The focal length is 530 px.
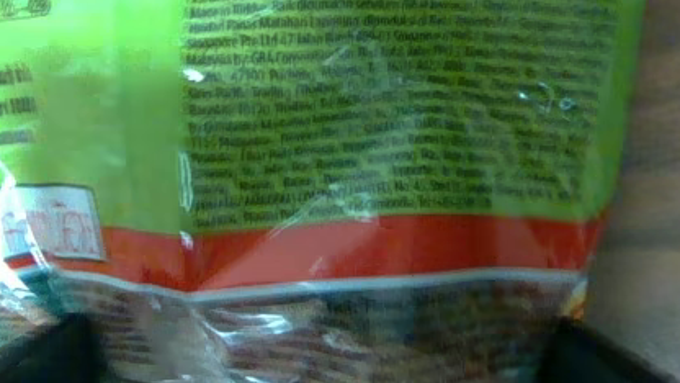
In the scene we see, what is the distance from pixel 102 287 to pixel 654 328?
98mm

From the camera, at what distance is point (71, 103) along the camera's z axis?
0.078m

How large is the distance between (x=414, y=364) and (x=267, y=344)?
0.022 m

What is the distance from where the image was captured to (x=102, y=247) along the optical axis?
82 mm

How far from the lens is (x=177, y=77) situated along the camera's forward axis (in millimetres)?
75

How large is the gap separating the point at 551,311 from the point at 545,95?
0.034 meters

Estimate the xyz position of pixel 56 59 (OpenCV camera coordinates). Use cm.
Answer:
(-4.3, -2.0, 7.7)

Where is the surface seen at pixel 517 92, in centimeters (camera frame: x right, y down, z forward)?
(2.7, -1.5, 8.2)

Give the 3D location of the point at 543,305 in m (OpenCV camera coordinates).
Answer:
(0.032, 0.018, 0.086)

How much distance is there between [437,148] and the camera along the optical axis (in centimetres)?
7.8

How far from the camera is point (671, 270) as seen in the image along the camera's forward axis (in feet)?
0.329

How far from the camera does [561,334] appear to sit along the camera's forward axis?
0.295 ft

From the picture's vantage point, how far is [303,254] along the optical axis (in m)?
0.079

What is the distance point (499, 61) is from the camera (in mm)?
81

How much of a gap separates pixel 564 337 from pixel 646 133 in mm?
40

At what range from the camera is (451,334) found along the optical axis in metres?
0.082

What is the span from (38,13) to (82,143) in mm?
20
